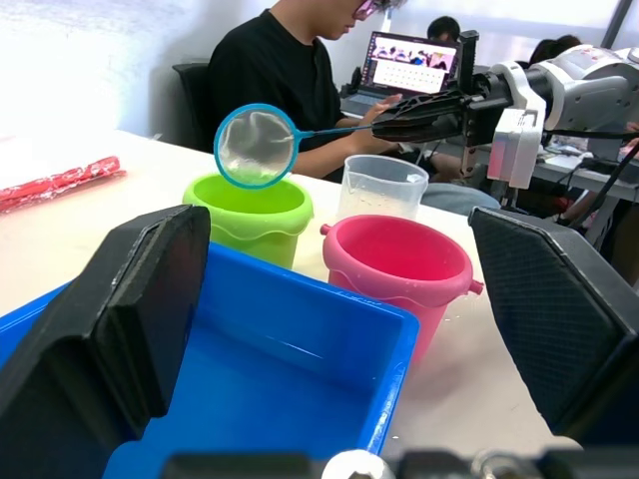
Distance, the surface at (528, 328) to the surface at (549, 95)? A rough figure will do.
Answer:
approx 32 cm
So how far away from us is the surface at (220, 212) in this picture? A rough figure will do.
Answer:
The camera is 29 cm from the surface at (220, 212).
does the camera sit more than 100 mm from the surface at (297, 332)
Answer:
Yes.
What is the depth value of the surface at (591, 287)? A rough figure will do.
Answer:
I'd estimate 6 cm.
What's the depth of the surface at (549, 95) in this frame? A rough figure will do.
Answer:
32 cm or so.
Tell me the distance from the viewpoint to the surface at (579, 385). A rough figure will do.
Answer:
About 6 cm from the camera.
